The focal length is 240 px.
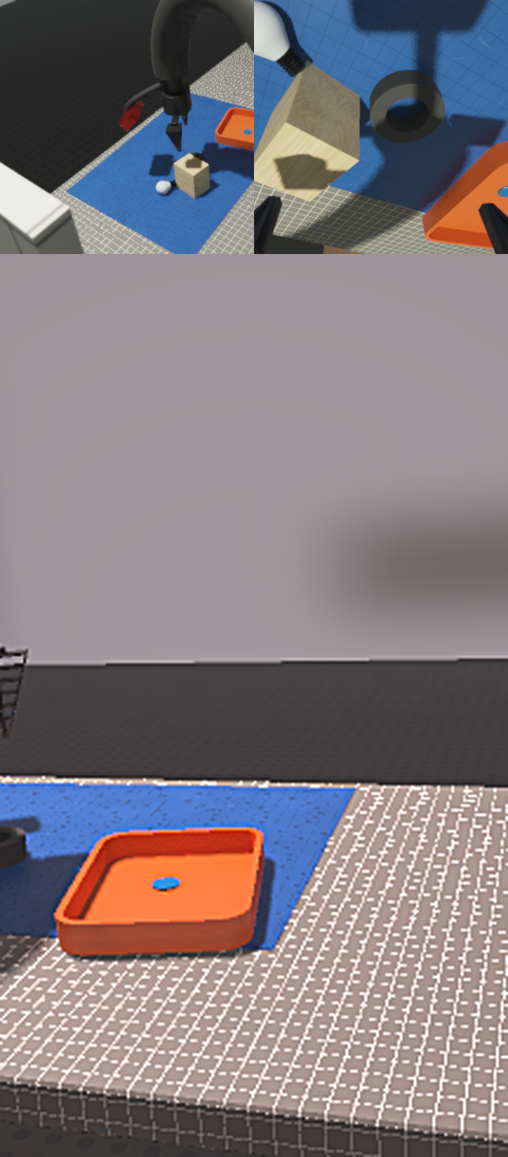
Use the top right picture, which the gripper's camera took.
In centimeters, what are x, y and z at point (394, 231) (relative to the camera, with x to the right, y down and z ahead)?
(1.9, 15.3, 34.7)

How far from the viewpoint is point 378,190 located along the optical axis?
274 mm

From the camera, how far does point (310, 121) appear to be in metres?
0.129

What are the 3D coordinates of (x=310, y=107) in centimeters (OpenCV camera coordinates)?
(-4.1, -1.1, 13.6)

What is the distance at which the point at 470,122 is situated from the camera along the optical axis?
0.212m

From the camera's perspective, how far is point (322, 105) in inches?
5.73

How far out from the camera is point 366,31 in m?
0.156

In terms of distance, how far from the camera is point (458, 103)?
7.81 inches

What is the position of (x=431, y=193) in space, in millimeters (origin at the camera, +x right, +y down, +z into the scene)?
(59, 78, 283)

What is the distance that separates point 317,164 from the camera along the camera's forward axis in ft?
0.452

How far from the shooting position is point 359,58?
0.167 m

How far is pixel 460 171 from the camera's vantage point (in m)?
0.258
